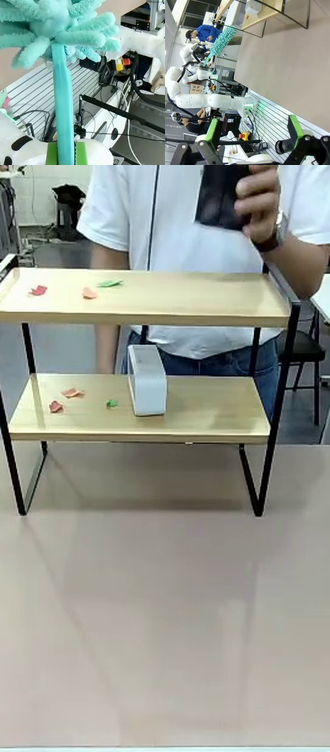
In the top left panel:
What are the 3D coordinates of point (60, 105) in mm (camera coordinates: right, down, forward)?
(-12, 13, 116)

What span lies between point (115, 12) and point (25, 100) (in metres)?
0.48

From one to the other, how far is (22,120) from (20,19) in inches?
27.35

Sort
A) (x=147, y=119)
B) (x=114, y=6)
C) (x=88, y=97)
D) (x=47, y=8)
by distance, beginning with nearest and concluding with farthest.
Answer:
(x=47, y=8) < (x=114, y=6) < (x=88, y=97) < (x=147, y=119)

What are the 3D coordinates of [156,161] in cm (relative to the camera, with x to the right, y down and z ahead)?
(115.1, 114.0, 294.2)

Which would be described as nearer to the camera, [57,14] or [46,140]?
[57,14]

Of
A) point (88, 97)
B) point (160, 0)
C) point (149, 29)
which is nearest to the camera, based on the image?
point (88, 97)

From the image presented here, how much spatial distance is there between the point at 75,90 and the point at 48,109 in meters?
0.20

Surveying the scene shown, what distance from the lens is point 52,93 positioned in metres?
0.88

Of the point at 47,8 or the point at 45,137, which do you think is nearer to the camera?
the point at 47,8

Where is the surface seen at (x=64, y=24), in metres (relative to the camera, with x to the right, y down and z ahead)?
(-0.009, -0.032, 0.116)

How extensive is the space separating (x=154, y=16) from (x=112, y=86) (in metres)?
1.07

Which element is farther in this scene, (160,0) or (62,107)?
(160,0)

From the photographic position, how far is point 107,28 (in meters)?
0.13

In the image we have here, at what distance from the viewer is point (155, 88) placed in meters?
2.71

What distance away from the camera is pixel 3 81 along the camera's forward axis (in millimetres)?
441

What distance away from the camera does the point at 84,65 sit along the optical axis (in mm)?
980

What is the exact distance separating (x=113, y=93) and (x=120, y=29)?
0.43 m

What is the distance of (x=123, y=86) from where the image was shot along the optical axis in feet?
4.37

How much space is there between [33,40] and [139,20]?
2149 mm

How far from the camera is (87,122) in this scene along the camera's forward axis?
42.34 inches

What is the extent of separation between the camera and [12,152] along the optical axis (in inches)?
18.04

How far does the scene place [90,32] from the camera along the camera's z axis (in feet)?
0.37
